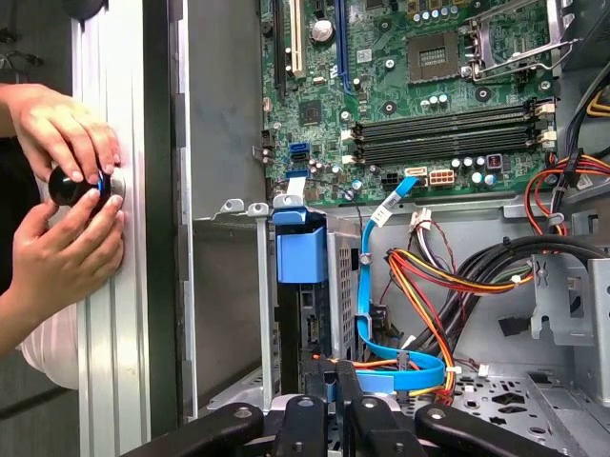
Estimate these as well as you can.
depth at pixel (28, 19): 172cm.
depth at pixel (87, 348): 46cm.
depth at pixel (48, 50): 167cm.
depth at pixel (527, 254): 26cm.
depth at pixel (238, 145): 33cm.
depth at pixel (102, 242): 42cm.
